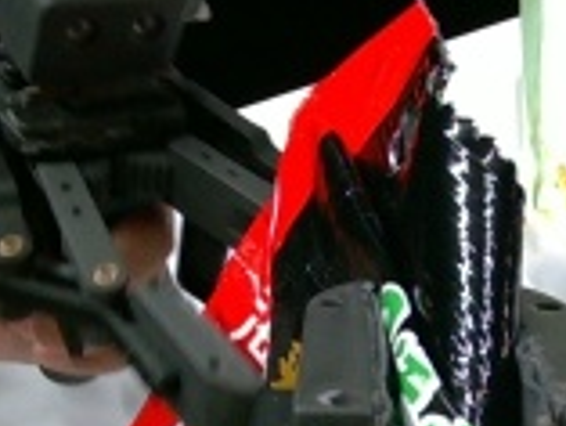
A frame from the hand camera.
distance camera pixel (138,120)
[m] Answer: 0.230 m
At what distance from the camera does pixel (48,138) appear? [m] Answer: 0.214 m
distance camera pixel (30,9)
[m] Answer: 0.210 m
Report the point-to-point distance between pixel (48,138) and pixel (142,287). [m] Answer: 0.059 m
